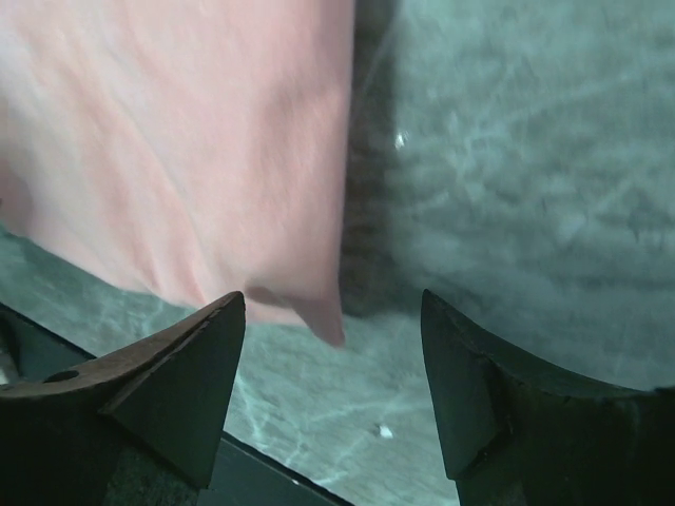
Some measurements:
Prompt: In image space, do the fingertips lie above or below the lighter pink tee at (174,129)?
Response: below

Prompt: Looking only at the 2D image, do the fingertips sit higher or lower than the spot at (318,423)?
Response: higher

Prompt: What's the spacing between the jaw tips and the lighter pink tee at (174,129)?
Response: roughly 8.7 centimeters

